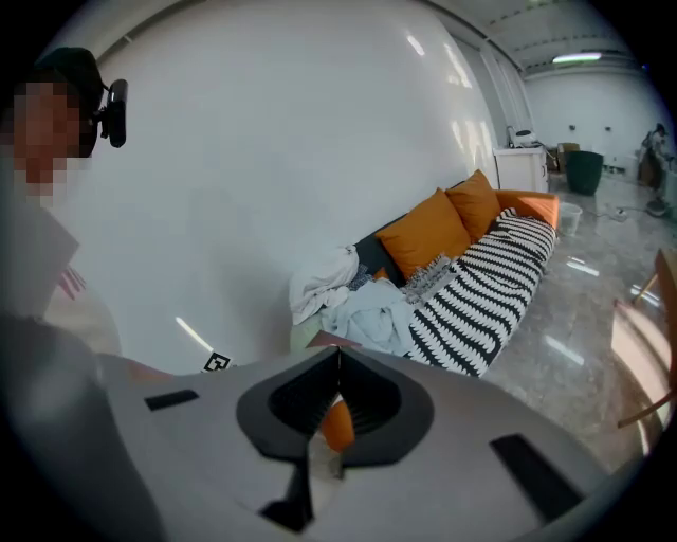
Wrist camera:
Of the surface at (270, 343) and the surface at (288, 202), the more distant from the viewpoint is the surface at (270, 343).
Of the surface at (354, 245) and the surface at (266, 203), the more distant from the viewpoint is the surface at (354, 245).
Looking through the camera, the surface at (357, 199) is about 74 centimeters away.
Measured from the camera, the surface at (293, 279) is 65 centimeters away.
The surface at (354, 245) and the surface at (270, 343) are 73 centimeters apart.
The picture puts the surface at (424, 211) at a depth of 71 centimeters.
